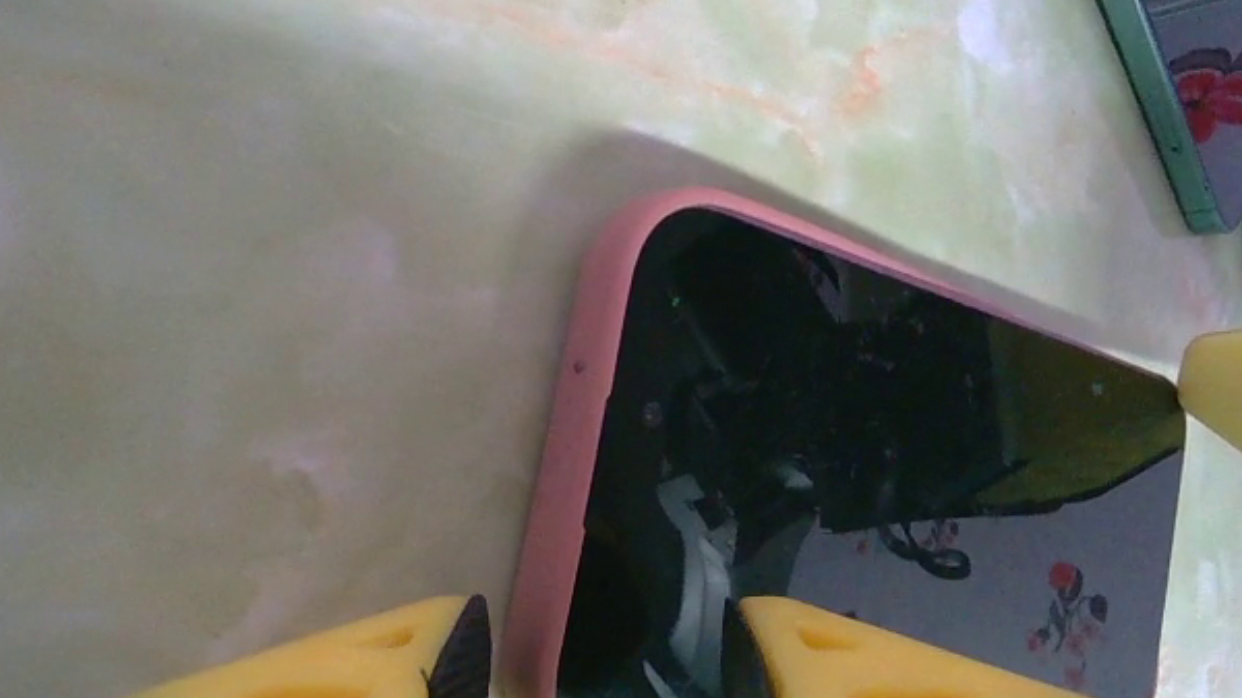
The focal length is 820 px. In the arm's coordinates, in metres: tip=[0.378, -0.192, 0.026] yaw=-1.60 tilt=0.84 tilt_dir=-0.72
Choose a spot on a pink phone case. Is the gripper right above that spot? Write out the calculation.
Pink phone case: pixel (566, 456)
Going straight down, the gripper lands at: (590, 579)
Error right in the picture ≈ -0.002 m
Error up in the picture ≈ 0.015 m
Picture right, in the arm's axes = (cos(yaw), sin(yaw)) = (cos(-1.60), sin(-1.60)) = (-0.029, -1.000)
Picture up, in the arm's axes = (-sin(yaw), cos(yaw)) = (1.000, -0.029)
Move = error right × picture right + error up × picture up = -0.002 × (-0.029, -1.000) + 0.015 × (1.000, -0.029) = (0.015, 0.002) m
Goal = tip + move = (0.378, -0.192) + (0.015, 0.002) = (0.393, -0.190) m
Length of the move = √(0.015² + 0.002²) = 0.015 m
Lined up (within 0.02 m)? 0.015 < 0.02, so yes
